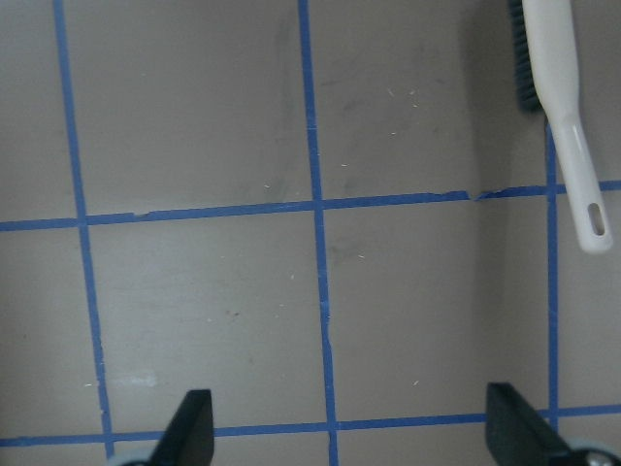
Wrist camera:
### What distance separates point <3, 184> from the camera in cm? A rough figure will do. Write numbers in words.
forty-six centimetres

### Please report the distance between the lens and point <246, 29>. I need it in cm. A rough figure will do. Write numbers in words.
forty-four centimetres

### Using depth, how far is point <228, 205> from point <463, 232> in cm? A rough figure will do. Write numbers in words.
twenty-four centimetres

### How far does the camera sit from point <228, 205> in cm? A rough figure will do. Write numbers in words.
forty-six centimetres

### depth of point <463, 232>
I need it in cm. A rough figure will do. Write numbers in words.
forty-six centimetres

